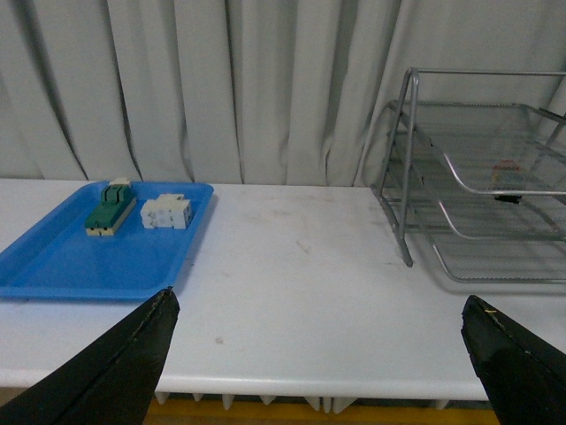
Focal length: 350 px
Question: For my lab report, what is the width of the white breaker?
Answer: 8.4 centimetres

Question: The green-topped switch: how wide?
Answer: 5.6 centimetres

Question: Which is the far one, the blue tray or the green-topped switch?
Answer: the green-topped switch

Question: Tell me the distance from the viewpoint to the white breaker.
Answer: 60.1 centimetres

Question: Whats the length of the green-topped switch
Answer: 11.5 centimetres

